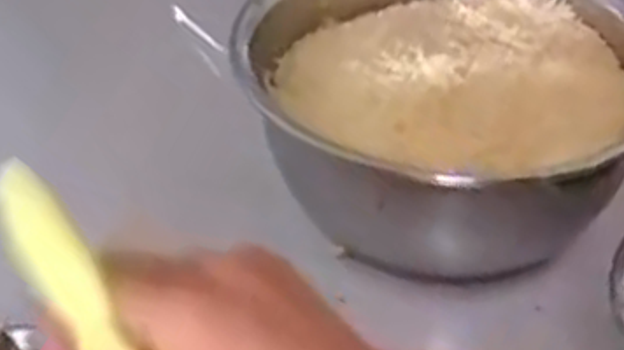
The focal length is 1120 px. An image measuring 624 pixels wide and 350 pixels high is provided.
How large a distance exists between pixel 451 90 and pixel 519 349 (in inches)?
5.73

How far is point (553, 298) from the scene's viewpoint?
60.8 centimetres

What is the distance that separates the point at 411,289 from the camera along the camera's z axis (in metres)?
0.611

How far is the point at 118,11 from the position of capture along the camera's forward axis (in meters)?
1.246

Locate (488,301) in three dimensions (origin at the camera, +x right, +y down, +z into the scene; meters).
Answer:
(0.096, 0.069, 0.608)

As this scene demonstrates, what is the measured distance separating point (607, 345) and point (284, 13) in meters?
0.288

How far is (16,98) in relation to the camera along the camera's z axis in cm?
89.7

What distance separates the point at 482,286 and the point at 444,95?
0.351ft

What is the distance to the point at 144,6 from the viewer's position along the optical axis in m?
1.239

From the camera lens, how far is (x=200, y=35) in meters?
1.248

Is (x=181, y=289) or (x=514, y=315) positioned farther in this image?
(x=514, y=315)

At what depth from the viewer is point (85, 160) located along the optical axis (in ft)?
3.041

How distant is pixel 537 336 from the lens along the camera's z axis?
0.593m

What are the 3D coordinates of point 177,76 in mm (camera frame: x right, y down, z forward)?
(-148, -111, 1278)

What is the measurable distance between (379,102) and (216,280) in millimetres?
242

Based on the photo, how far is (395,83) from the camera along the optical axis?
621 mm

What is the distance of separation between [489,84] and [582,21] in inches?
4.20

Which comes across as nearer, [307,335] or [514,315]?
[307,335]

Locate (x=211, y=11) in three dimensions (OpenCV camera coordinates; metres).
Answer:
(-0.108, -0.178, 1.230)
